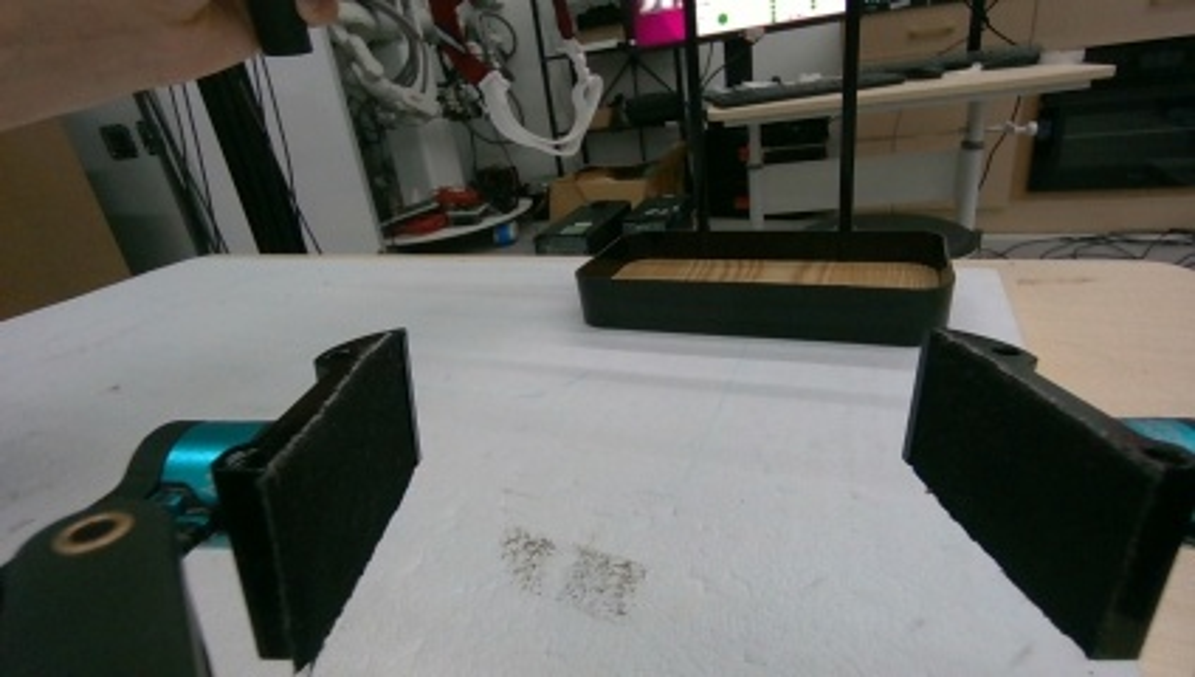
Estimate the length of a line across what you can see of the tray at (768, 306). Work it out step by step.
Real size ≈ 18.8 cm
Edge pixels: (579, 289), (951, 289)
Size in the image = 951 - 579 = 372 px
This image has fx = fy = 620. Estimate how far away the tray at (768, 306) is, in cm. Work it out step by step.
Depth = focal length * real size / size in the image = 620 * 18.8 / 372 = 31.3 cm
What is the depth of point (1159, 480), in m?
0.06
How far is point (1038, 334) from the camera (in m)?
0.31
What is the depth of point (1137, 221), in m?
2.05
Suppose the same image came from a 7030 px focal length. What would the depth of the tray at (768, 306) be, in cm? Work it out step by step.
Depth = focal length * real size / size in the image = 7030 * 18.8 / 372 = 355.3 cm
